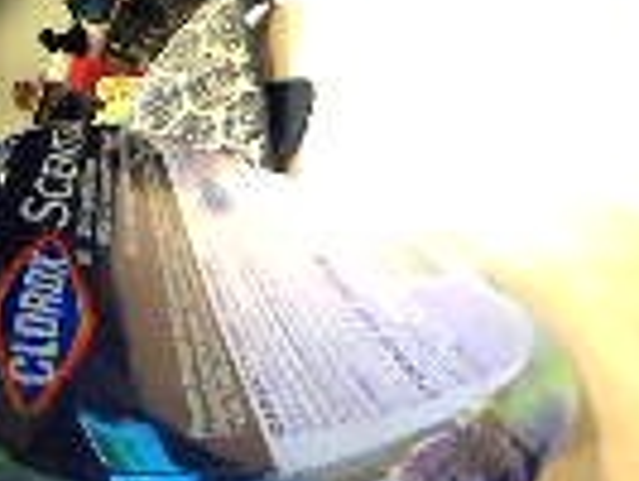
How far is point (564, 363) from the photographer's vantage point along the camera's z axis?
9.0cm

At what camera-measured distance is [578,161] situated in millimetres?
90

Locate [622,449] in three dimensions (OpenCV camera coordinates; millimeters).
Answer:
(80, 65, 74)

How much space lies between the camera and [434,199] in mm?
136

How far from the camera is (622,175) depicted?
0.260 feet

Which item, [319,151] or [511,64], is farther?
[319,151]

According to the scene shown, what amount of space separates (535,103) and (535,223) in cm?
4.2

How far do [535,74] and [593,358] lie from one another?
3.76 inches

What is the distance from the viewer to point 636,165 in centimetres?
7.6

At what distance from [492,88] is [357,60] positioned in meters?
0.09

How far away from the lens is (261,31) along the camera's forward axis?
0.906 ft

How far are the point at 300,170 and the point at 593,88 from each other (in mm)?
156

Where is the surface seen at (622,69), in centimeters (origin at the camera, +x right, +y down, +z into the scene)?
(9.0, -4.9, 7.6)

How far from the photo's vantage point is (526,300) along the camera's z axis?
0.341ft

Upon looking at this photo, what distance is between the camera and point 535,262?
0.334 feet

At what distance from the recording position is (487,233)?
4.58 inches

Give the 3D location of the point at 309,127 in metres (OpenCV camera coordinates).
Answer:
(-0.007, -0.066, 0.207)

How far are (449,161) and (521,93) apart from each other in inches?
1.49

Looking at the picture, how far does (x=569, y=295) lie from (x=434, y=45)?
0.389 ft

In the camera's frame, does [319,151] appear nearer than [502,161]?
No

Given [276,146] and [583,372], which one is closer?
[583,372]
